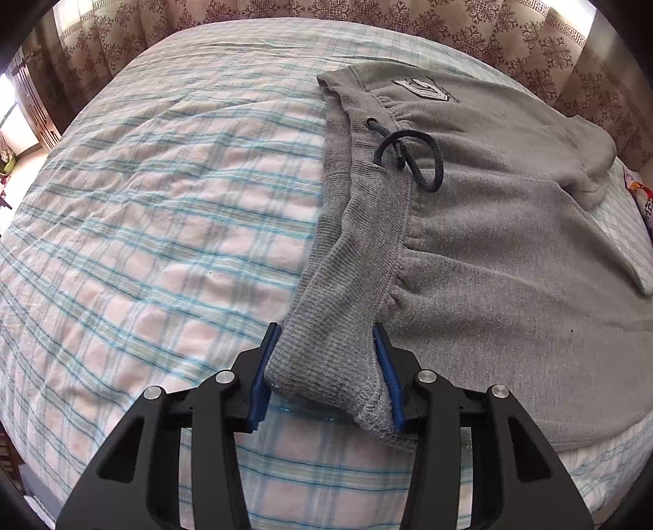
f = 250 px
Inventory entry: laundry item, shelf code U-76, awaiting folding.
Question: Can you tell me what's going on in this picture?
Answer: A black two-jawed gripper with blue pads is at the edge of a grey garment with a dark drawstring, which lies on a plaid sheet in front of a patterned curtain.

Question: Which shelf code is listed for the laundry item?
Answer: The shelf code listed is U-76.

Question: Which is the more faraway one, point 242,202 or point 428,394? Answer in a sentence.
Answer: Point 242,202 is farther.

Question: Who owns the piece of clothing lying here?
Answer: The photo can't show that.

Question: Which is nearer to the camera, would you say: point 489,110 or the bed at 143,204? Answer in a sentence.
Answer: The nearer one is the bed at 143,204.

